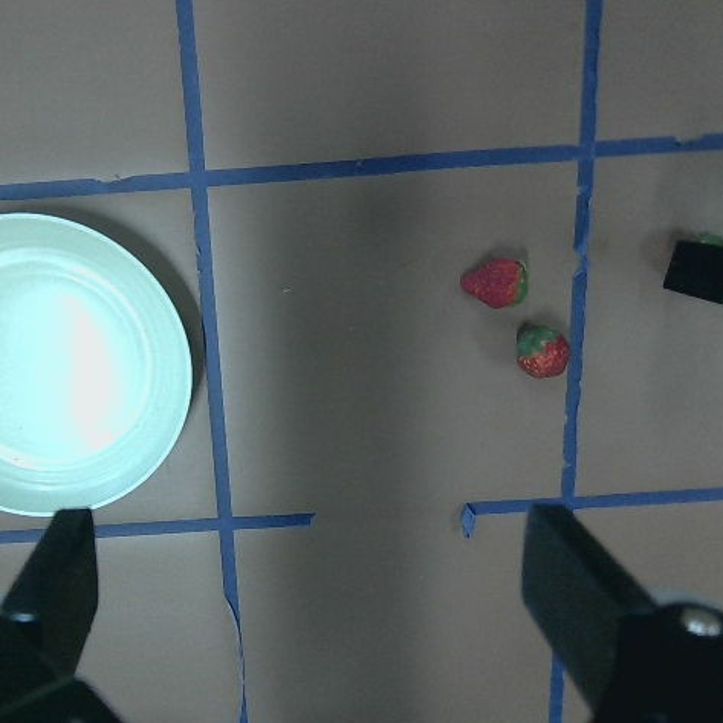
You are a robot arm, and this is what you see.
Prompt: If this photo were mirrored left to right, would the pale mint plate at 35,355 end up on the left half? Return JSON.
Response: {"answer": "no"}

Prompt: Judging by the camera image, is 'the gripper is not to the left of the strawberry at 497,283' false or true? Return JSON.
Response: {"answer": "false"}

